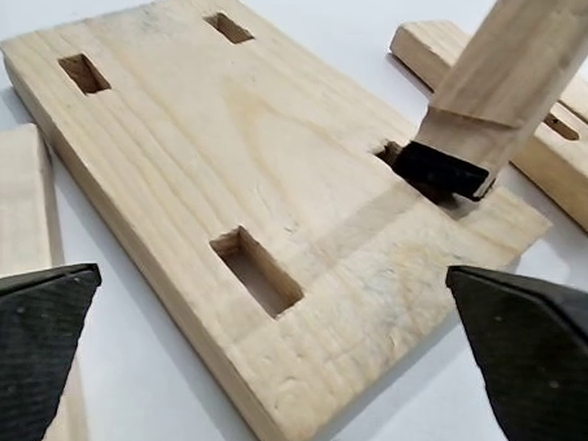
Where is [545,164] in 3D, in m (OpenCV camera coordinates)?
(0.120, -0.026, 0.200)

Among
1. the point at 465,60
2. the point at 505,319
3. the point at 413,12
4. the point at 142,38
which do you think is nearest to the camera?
the point at 505,319

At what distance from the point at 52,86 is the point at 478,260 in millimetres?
198

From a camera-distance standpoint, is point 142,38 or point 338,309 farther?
point 142,38

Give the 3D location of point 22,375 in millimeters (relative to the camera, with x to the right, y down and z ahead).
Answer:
(-47, 27, 64)

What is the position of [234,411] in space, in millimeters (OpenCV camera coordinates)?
(-19, 61, 120)

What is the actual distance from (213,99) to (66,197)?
80 mm

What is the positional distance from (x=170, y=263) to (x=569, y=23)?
0.161 metres

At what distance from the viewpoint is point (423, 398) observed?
0.130 m

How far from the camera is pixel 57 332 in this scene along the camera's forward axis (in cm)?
7.6

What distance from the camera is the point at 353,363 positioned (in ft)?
0.373

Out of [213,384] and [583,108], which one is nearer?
[213,384]

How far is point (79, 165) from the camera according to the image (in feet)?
0.525

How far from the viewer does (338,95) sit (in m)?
0.201

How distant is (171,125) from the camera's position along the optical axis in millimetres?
174

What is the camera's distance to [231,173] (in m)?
0.158

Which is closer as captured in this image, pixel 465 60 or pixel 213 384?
pixel 213 384

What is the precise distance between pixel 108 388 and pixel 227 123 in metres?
0.117

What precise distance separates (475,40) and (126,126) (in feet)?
0.473

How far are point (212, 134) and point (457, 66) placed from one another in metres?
0.102

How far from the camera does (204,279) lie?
0.126 meters

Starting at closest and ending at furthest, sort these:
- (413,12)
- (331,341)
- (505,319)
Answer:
(505,319) < (331,341) < (413,12)

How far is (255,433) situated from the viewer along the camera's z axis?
116 mm
